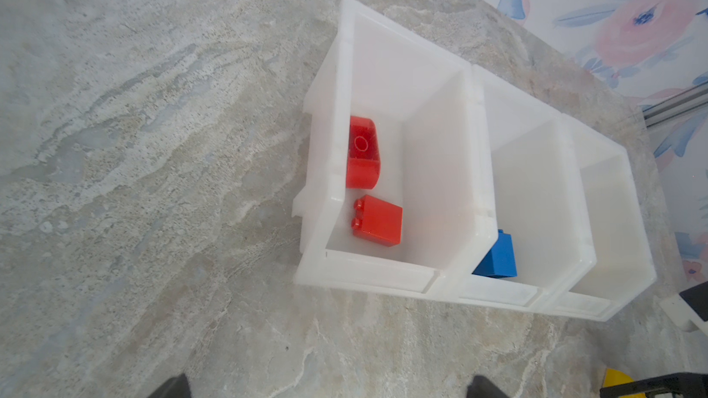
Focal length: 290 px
the way the blue lego at (496, 266) has to move sideways to be horizontally centred in the shot: left.
In the image, the red lego at (378, 216) is, relative to the blue lego at (496, 266), on the left.
